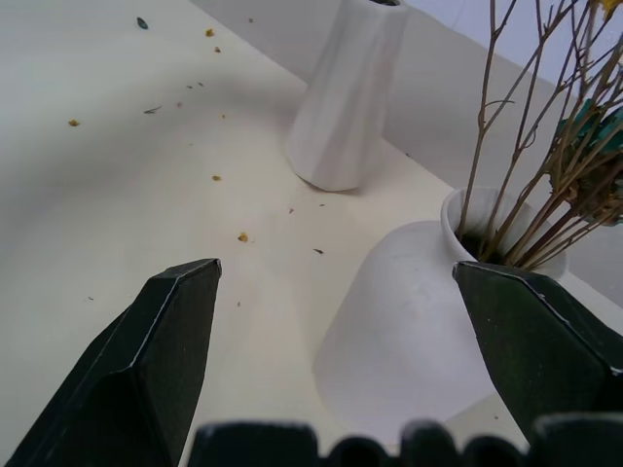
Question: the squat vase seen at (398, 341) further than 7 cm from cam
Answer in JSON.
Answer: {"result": true}

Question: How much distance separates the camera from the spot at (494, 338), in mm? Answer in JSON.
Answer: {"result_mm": 86}

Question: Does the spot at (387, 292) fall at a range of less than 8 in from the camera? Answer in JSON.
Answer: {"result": true}

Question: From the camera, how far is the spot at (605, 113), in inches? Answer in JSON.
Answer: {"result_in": 4.9}

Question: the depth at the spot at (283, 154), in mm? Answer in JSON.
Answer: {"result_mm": 369}

